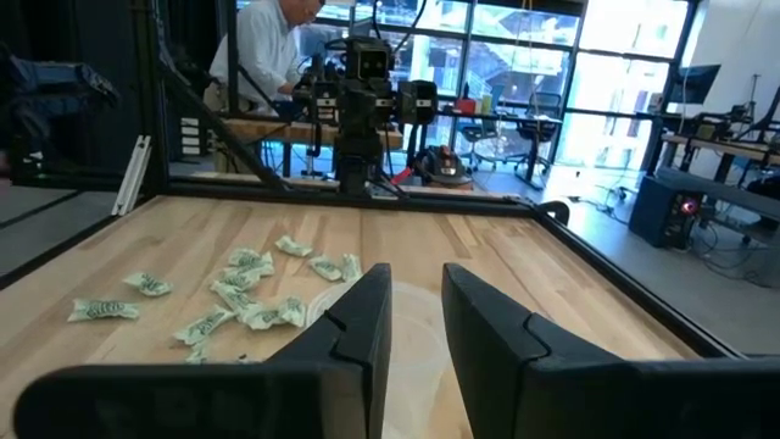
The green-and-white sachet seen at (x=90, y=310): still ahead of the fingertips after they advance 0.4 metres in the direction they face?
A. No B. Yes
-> A
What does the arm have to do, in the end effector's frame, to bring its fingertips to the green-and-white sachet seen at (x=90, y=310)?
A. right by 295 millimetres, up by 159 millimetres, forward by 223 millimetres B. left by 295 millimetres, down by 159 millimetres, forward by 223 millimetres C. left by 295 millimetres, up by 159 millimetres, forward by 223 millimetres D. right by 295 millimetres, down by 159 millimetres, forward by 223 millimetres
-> B
